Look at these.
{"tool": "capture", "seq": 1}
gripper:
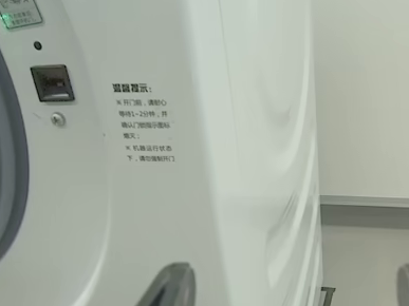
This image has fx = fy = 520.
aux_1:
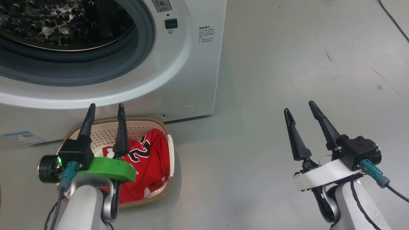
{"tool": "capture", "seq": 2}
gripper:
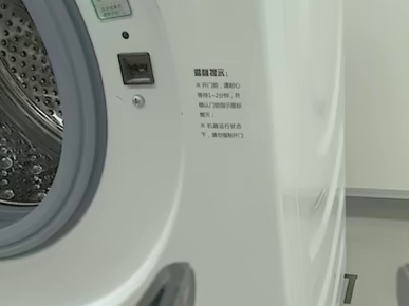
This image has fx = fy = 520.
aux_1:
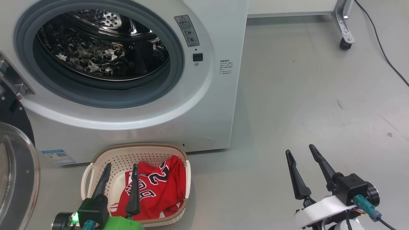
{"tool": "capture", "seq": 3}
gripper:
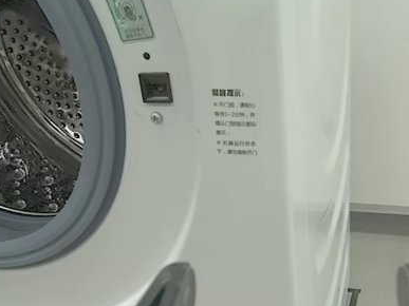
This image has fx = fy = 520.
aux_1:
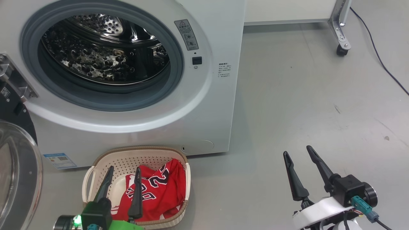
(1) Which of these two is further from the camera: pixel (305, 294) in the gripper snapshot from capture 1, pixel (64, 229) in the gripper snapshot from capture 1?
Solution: Pixel (305, 294) in the gripper snapshot from capture 1
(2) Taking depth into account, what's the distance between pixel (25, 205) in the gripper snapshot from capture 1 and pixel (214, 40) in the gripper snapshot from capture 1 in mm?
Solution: About 166 millimetres
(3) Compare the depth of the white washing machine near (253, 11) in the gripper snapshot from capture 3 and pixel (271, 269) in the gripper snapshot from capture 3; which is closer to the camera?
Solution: The white washing machine near (253, 11) in the gripper snapshot from capture 3
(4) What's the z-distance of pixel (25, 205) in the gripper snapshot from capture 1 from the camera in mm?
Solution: About 361 millimetres
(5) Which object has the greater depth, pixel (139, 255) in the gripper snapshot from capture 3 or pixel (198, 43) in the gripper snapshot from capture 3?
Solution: Pixel (139, 255) in the gripper snapshot from capture 3
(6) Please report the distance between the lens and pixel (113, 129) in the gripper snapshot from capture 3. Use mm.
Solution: About 390 millimetres
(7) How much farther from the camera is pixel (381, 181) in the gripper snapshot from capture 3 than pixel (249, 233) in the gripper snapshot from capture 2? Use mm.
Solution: 568 millimetres
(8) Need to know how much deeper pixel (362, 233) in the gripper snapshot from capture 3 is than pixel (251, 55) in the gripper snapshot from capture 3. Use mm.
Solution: About 688 millimetres
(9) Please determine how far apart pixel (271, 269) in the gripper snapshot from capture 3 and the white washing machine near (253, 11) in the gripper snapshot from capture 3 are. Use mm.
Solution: About 174 millimetres
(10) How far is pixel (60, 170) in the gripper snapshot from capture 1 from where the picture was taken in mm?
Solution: About 341 millimetres
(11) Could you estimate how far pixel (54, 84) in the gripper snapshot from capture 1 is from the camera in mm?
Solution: About 320 millimetres
